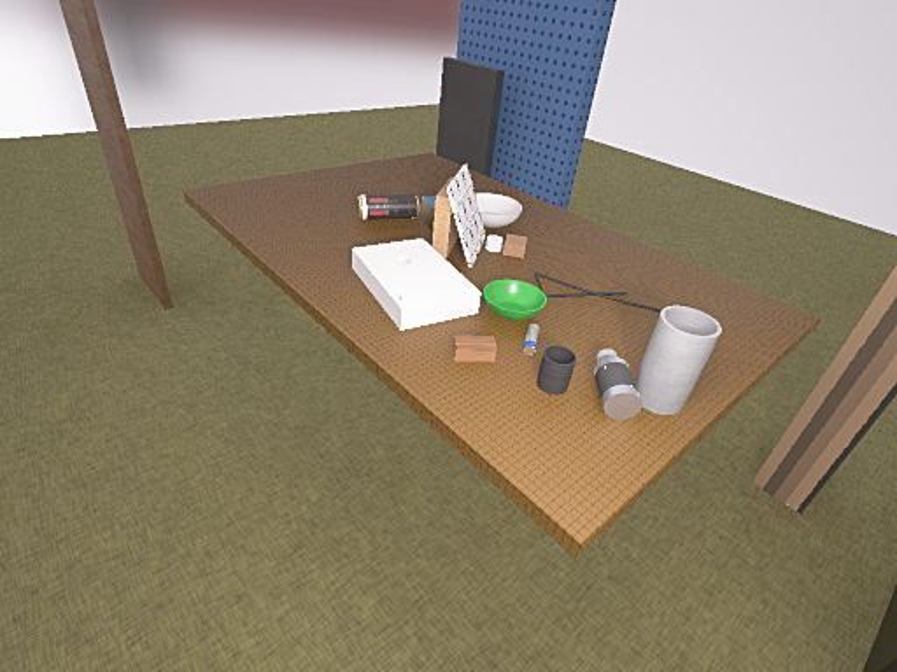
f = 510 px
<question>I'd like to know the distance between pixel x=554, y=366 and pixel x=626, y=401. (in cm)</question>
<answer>~10.2 cm.</answer>
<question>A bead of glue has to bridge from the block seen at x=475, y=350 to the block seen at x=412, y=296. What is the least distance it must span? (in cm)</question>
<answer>~7.4 cm.</answer>
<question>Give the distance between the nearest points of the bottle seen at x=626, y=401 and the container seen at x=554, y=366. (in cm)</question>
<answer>~3.5 cm.</answer>
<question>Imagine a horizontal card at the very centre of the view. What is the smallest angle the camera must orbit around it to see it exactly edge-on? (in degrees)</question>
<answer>~35 degrees.</answer>
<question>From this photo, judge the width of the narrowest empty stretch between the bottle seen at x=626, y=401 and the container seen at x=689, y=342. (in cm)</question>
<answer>~0.8 cm.</answer>
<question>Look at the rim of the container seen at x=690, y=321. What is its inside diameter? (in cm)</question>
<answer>~6.5 cm.</answer>
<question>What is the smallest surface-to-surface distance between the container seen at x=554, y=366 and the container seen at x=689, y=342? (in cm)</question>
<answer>~9.1 cm.</answer>
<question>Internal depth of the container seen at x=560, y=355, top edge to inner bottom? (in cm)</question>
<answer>~5.1 cm.</answer>
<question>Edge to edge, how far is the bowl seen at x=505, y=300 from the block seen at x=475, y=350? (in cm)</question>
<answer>~6.9 cm.</answer>
